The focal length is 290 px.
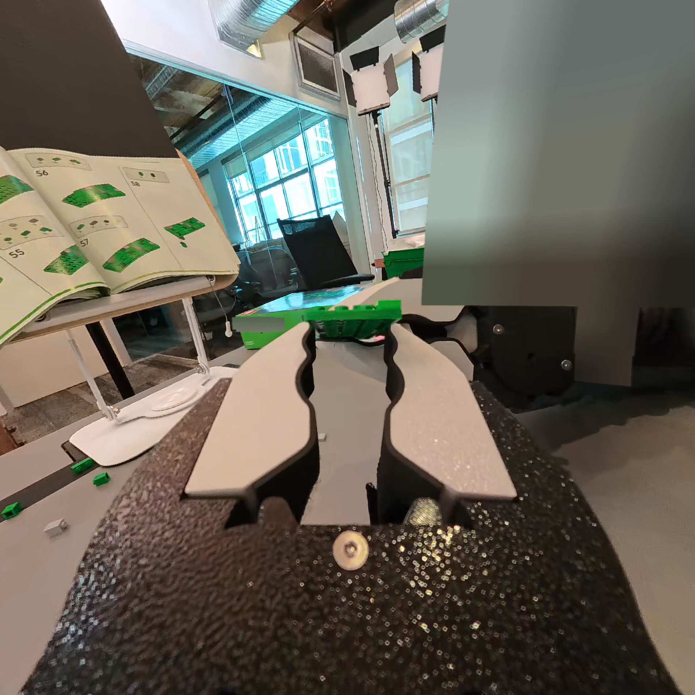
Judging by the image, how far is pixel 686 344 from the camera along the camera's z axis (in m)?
0.212

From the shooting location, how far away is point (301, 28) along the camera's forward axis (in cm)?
304.4

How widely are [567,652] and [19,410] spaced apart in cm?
394.9

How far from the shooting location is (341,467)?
0.824 ft

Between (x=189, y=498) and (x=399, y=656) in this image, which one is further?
(x=189, y=498)

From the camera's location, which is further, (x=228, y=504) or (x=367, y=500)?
(x=367, y=500)

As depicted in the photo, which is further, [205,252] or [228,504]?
[205,252]

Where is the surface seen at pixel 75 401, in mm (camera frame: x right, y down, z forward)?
(-2368, 474, 2538)

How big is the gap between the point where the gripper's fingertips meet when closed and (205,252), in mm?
380

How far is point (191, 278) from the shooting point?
0.410m

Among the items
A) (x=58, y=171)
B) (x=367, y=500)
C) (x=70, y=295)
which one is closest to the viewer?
(x=367, y=500)

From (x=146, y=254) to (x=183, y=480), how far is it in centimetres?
38.8

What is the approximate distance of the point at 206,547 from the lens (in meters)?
0.050

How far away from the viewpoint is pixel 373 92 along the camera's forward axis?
177.1cm

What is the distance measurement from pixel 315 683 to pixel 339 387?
0.353 meters

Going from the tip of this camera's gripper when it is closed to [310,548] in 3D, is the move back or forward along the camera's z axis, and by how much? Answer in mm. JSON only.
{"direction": "back", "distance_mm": 94}

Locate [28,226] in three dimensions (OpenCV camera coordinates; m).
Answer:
(-0.303, -0.116, 0.277)

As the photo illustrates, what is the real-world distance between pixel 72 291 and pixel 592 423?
479mm

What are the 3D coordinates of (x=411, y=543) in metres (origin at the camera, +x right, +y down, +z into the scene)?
(0.011, 0.034, 0.051)

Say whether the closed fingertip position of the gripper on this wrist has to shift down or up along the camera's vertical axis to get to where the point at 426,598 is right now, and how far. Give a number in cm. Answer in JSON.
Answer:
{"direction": "down", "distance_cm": 4.7}

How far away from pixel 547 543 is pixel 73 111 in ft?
1.932

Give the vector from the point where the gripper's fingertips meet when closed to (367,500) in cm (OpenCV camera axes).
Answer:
(1.5, 12.0, 6.8)

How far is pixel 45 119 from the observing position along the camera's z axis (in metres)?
0.339

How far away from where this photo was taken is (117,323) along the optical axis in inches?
131.62

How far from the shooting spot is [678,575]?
14.0cm

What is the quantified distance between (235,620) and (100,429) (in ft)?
1.575

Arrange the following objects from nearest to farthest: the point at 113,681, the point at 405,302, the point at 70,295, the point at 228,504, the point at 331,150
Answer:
1. the point at 113,681
2. the point at 228,504
3. the point at 405,302
4. the point at 70,295
5. the point at 331,150
